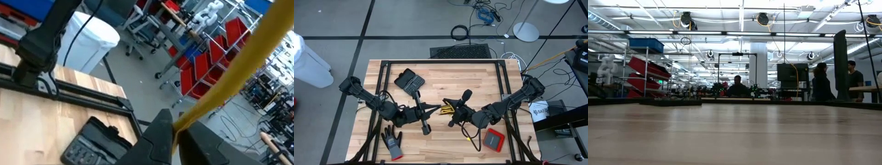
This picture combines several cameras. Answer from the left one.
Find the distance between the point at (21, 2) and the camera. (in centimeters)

169 cm

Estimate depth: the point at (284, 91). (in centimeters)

441 cm

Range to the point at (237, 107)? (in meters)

5.22 m

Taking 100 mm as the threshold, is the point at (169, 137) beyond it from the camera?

No

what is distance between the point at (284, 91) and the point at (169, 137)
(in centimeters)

520 cm

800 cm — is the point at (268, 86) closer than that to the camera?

Yes

